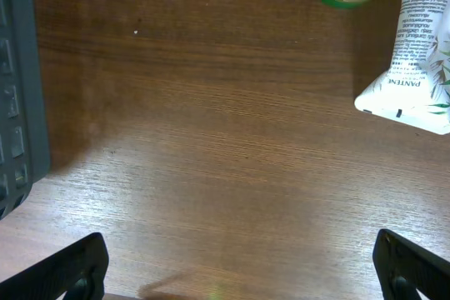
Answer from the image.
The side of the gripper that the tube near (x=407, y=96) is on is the right.
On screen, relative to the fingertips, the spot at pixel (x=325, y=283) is lower.
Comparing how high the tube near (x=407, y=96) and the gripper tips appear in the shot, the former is higher.
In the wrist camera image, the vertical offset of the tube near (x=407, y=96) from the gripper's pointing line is 1.9 cm up.
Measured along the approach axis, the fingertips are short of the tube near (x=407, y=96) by 13.2 cm.
